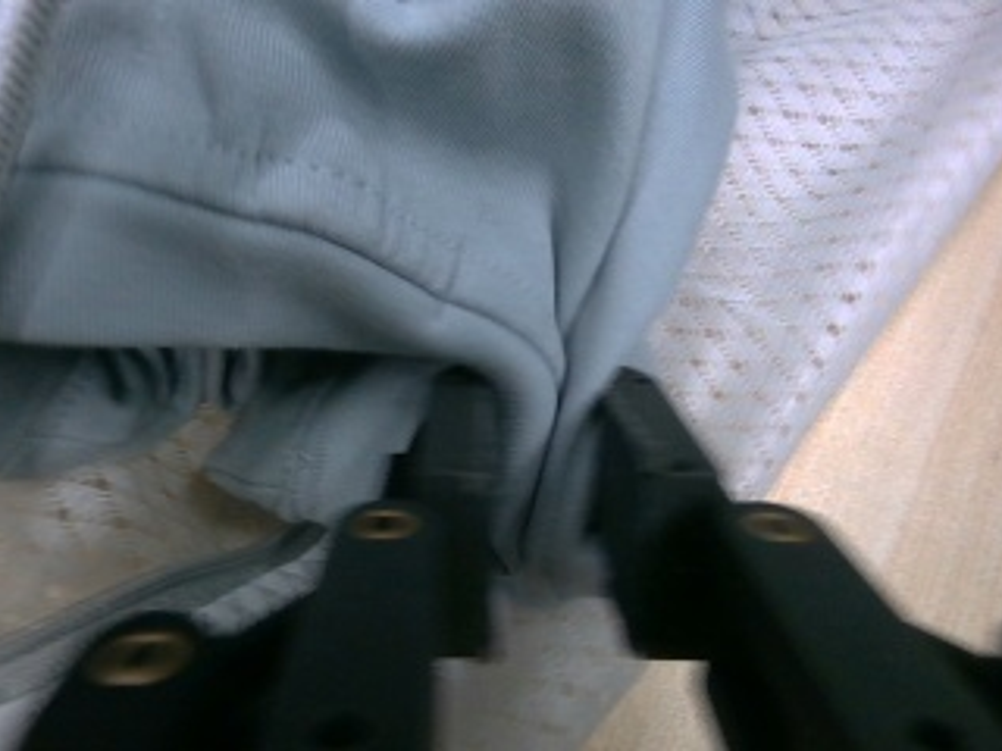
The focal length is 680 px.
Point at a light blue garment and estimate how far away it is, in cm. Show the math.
Location: (383, 179)
Edges: (21, 169), (669, 299)
Size in pixels = √((669 − 21)² + (299 − 169)²) = 661 px
Physical size ≈ 8.7 cm
Distance = focal length × physical size / size in pixels = 680 × 8.7 / 661 = 9.0 cm
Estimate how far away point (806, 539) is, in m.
0.07
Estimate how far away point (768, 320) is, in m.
0.13
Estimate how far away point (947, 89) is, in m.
0.14
